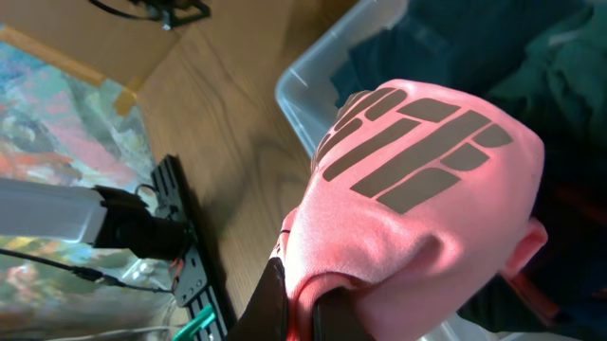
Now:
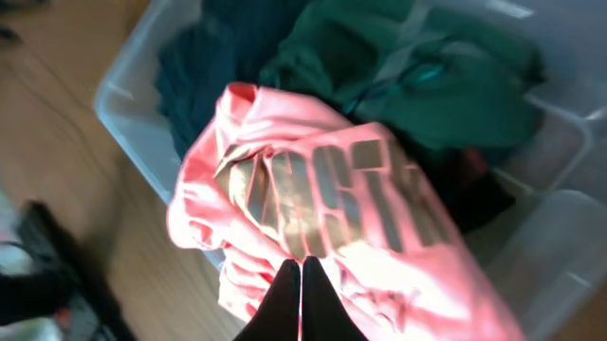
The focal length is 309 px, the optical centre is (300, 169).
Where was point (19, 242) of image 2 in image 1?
[154, 187]
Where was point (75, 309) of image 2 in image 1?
[189, 263]
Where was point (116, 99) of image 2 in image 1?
[294, 85]
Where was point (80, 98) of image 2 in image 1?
[231, 76]
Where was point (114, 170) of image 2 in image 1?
[248, 149]
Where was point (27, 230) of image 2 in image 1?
[162, 180]
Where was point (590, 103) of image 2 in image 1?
out of view
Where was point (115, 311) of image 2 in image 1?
[219, 278]
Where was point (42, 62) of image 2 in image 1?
[205, 39]
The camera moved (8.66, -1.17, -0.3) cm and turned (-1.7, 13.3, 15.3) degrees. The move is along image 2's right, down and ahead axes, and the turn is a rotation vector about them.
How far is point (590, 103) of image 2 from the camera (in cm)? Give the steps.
Match in image 1: out of view, so can't triangulate
Depth: about 23.4 cm
